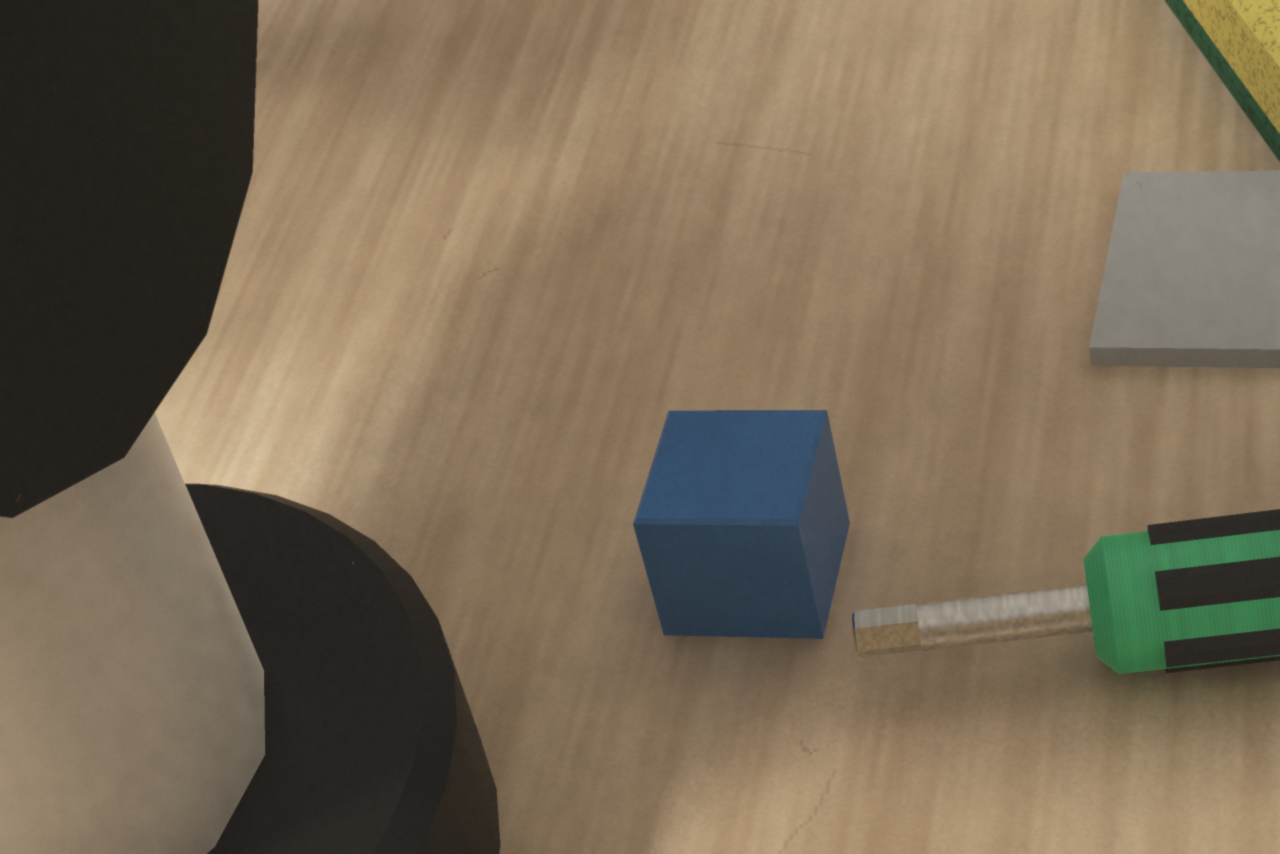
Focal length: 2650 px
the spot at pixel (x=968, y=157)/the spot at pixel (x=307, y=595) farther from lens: the spot at pixel (x=968, y=157)
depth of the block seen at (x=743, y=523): 0.407 m
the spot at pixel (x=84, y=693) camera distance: 0.339 m
